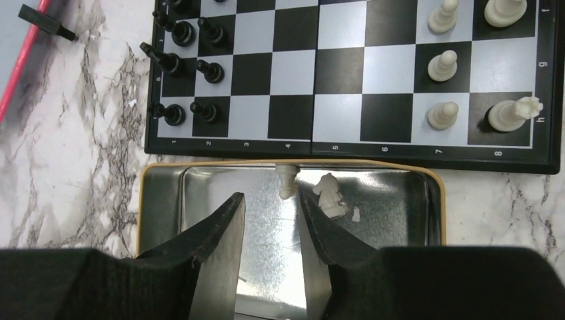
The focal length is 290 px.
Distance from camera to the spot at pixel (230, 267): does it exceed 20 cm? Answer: no
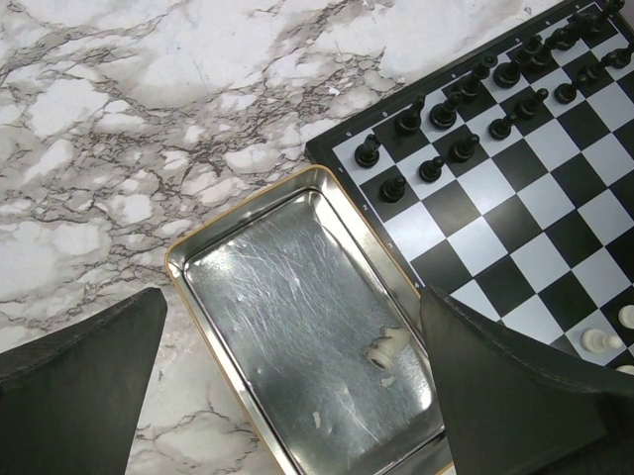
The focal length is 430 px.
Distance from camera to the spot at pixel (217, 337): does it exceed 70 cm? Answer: no
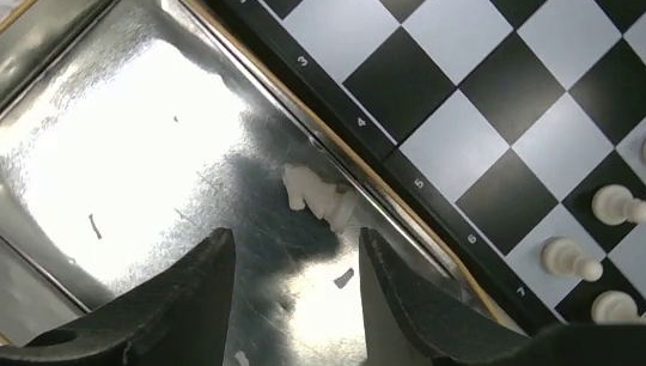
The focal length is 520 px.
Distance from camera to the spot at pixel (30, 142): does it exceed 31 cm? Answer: no
